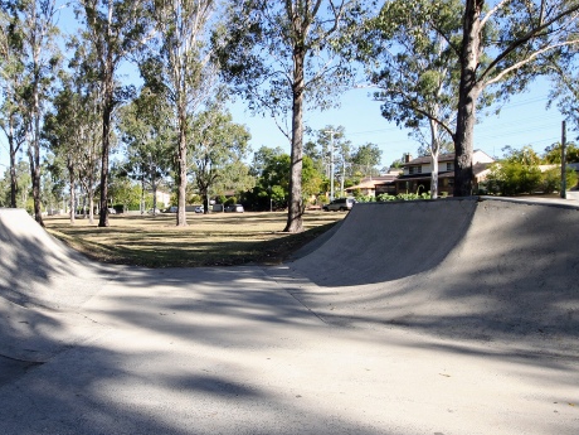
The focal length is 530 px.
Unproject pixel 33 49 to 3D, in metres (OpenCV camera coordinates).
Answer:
(-14.81, -9.70, 28.89)

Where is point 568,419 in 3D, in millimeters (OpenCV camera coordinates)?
(1932, 1440, 4143)

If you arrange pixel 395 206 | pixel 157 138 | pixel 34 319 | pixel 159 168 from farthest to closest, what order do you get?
pixel 159 168
pixel 157 138
pixel 395 206
pixel 34 319

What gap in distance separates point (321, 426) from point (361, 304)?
186 inches

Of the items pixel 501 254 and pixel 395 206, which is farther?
pixel 395 206

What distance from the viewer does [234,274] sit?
40.4ft

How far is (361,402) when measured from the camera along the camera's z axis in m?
4.23

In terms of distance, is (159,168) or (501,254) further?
(159,168)

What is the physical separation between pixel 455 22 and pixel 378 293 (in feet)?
75.3

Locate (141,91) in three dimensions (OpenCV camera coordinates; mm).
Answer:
(-8971, -7569, 31124)

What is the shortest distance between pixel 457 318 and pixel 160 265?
29.6ft

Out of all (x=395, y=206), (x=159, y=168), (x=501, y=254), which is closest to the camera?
(x=501, y=254)

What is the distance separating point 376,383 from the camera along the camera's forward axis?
4.73 m

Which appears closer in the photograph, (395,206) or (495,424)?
(495,424)

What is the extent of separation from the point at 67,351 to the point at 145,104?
28.2 m

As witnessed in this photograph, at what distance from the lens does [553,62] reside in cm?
2751

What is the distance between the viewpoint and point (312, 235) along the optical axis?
18309mm

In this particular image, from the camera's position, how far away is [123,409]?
383cm

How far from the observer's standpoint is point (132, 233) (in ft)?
91.0

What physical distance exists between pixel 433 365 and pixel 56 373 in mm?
3603

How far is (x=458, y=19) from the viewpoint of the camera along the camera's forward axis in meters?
28.7

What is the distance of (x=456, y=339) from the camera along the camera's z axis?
6516mm

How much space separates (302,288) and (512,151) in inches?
2811
